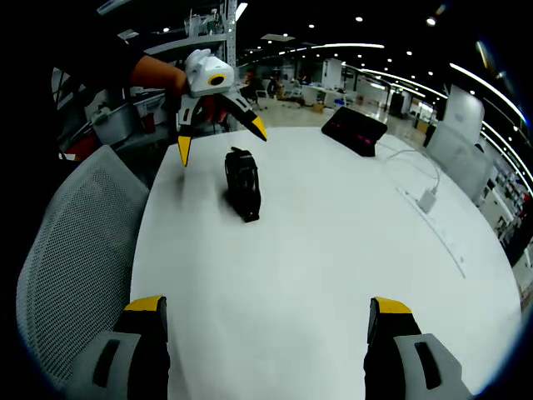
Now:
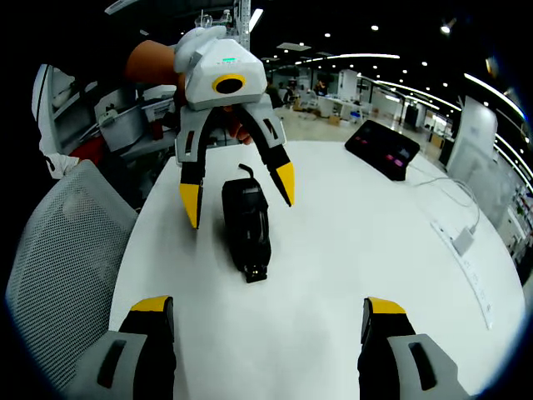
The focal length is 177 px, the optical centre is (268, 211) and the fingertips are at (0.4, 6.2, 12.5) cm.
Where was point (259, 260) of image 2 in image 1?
[254, 203]
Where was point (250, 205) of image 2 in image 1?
[245, 165]
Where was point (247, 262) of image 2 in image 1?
[244, 208]
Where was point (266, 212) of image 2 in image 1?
[256, 171]
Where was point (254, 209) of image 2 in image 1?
[248, 167]
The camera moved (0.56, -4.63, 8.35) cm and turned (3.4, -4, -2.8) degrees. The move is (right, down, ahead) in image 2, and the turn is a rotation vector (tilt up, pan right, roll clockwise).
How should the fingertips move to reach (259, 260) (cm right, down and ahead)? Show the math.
Same point in image 1: (254, 203)
Lens distortion: small
Without the rotation = (254, 203) rotated by (-3.4, 4, 2.8) degrees = (267, 213)
Shift in y = 213 − 260 = -47 px
Pixels from centre = 213 − 211 = 2 px
Depth = (focal length × move down − pixels from centre × move ahead) / shift = (177 × (-4.63) − 2 × 8.35) / (-47) = (-819.51 − 16.7) / (-47) = -836.21 / (-47) = 17.8 cm
Right of the camera = (x − centre x) × depth / focal length = (259 − 268) × 17.8 / 177 = -0.9 cm
Down from the camera = (y − centre y) × depth / focal length = (260 − 211) × 17.8 / 177 = 4.9 cm
Offset = (right, down, depth) − fingertips = (-0.9, 4.9, 17.8) − (0.4, 6.2, 12.5) = (-1.3, -1.3, 5.3) cm
Between the fingers? no
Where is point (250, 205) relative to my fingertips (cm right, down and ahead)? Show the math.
Same point in image 1: (245, 165)
Lens distortion: too large to triangulate
Depth ≈ 17.3 cm
Right of the camera = (x − centre x) × depth / focal length = (250 − 268) × 17.3 / 177 = -1.8 cm
Down from the camera = (y − centre y) × depth / focal length = (205 − 211) × 17.3 / 177 = -0.6 cm
Offset = (right, down, depth) − fingertips = (-1.8, -0.6, 17.3) − (0.4, 6.2, 12.5) = (-2.2, -6.8, 4.8) cm
Between the fingers? no
